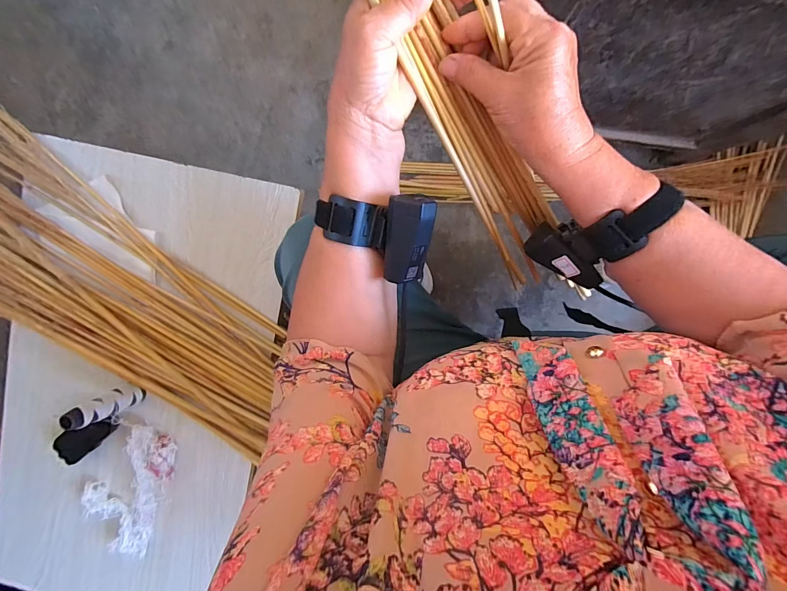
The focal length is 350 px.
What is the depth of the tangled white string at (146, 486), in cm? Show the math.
Edge pixels: (152, 426), (109, 551)
Physical span ~ 21.6 cm
Span in pixels = sqrt((152 - 109)**2 + (551 - 426)**2) = 132 px
Depth = focal length * physical span / span in pixels = 350 * 21.6 / 132 = 57.3 cm
